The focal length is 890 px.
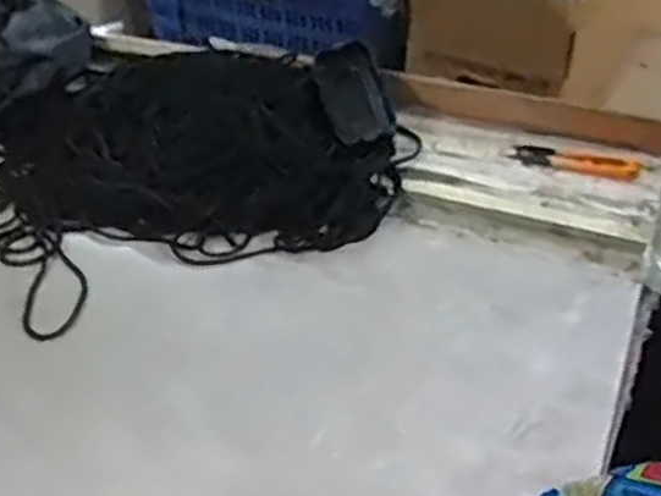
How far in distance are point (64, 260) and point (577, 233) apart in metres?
0.40

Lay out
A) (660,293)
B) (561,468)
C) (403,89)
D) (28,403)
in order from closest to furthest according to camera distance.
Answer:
(561,468) < (28,403) < (660,293) < (403,89)

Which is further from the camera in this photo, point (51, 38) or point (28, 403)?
point (51, 38)

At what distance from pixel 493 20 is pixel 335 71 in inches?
35.18

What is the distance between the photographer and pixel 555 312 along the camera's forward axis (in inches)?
25.20

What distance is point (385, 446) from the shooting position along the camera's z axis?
55.7 centimetres

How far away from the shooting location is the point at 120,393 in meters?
0.60

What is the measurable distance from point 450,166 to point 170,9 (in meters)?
1.33

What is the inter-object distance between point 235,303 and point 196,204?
0.342 ft

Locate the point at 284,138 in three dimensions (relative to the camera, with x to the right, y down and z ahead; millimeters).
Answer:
(-38, -89, 724)

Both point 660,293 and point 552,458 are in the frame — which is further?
point 660,293

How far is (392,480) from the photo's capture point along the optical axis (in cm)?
54.1

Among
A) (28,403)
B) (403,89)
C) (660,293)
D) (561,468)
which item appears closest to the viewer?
(561,468)

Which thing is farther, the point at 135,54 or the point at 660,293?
the point at 135,54

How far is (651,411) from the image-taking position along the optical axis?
875 millimetres

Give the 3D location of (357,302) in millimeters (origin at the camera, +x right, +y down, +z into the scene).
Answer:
(19, 39, 634)

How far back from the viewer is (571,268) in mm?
663

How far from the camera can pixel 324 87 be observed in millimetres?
779

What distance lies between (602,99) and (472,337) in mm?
1762

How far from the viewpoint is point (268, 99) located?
73.1 cm

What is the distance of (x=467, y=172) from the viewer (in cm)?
72.9

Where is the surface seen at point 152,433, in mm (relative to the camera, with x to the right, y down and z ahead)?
(-117, 121, 582)

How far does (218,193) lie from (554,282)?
0.876 feet
